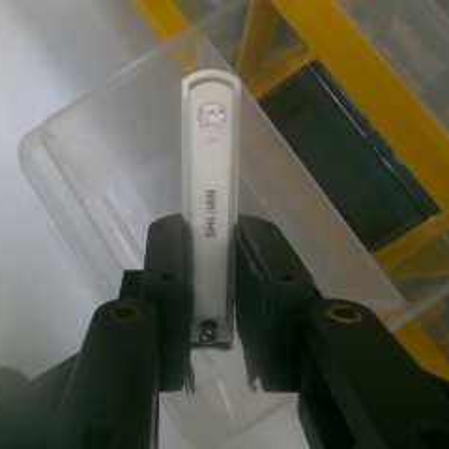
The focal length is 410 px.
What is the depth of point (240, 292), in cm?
8.9
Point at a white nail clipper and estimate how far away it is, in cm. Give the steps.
Location: (210, 86)
Opposite edges: (205, 344), (211, 69)
Size in pixels = sqrt((211 - 205)^2 + (344 - 69)^2) = 275 px
Real size ≈ 5.9 cm
Depth = focal length * real size / size in pixels = 410 * 5.9 / 275 = 8.8 cm
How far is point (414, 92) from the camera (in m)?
0.12
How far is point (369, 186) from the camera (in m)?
0.23
